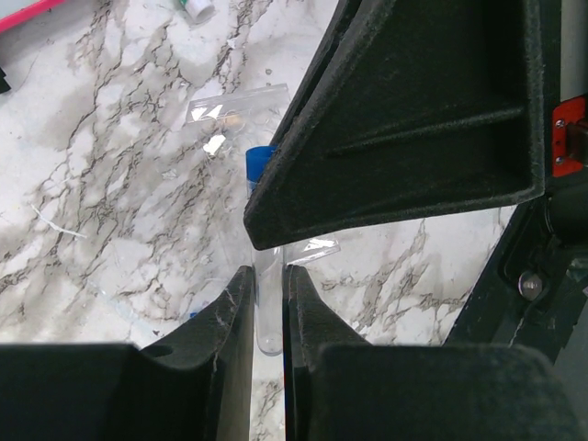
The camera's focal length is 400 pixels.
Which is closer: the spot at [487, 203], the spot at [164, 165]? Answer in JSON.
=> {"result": "spot at [487, 203]"}
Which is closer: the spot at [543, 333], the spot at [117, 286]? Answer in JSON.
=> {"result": "spot at [117, 286]"}
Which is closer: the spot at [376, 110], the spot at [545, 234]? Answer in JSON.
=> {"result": "spot at [376, 110]"}
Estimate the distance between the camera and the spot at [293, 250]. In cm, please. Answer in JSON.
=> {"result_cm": 32.3}
